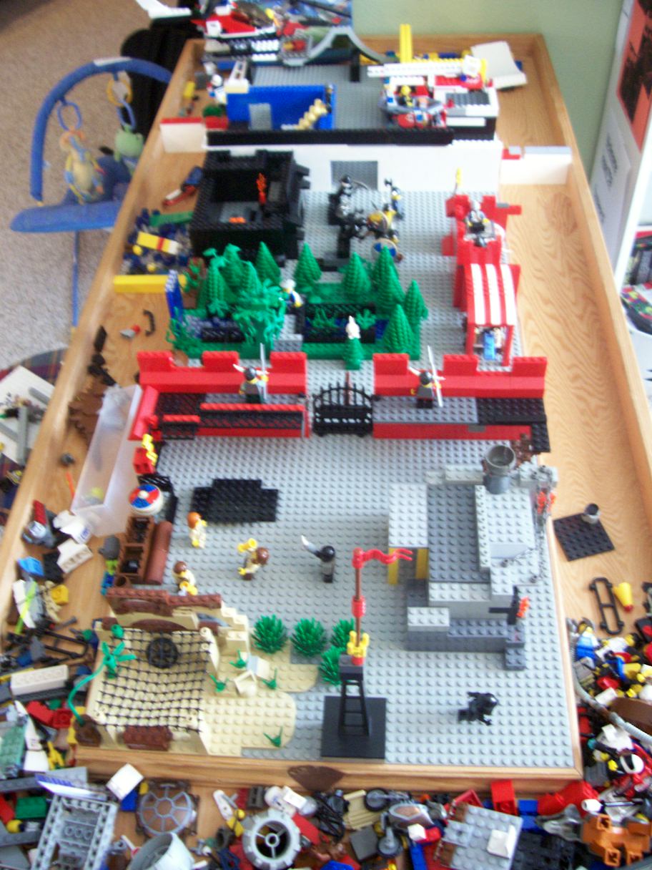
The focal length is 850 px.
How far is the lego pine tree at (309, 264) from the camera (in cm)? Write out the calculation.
Edges: (311, 248), (299, 290)
Physical span ≈ 5.0 cm
Span in pixels = sqrt((311 - 299)^2 + (290 - 248)^2) = 44 px
Depth = focal length * physical span / span in pixels = 850 * 5.0 / 44 = 96.6 cm
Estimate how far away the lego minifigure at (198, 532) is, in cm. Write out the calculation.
Edges: (196, 512), (197, 548)
Physical span ≈ 3.4 cm
Span in pixels = sqrt((197 - 196)^2 + (548 - 512)^2) = 36 px
Depth = focal length * physical span / span in pixels = 850 * 3.4 / 36 = 80.3 cm
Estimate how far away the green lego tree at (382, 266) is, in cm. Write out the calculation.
Edges: (385, 245), (375, 287)
Physical span ≈ 4.8 cm
Span in pixels = sqrt((385 - 375)^2 + (287 - 245)^2) = 43 px
Depth = focal length * physical span / span in pixels = 850 * 4.8 / 43 = 94.9 cm
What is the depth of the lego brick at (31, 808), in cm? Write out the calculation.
Edges: (15, 808), (48, 808)
Physical span ≈ 2.6 cm
Span in pixels = 48 - 15 = 33 px
Depth = focal length * physical span / span in pixels = 850 * 2.6 / 33 = 67.0 cm
